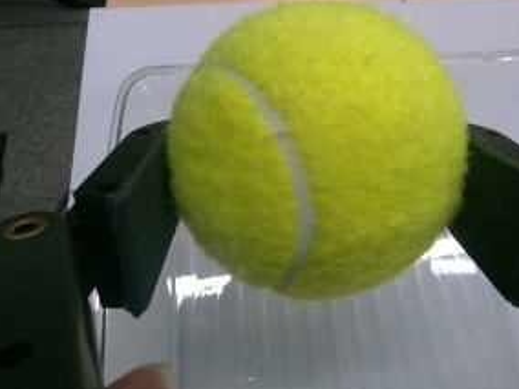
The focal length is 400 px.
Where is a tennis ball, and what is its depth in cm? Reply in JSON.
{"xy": [318, 132], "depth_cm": 7.3}
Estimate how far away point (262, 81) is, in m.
0.076
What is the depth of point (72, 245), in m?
0.070
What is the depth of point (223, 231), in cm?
8.7
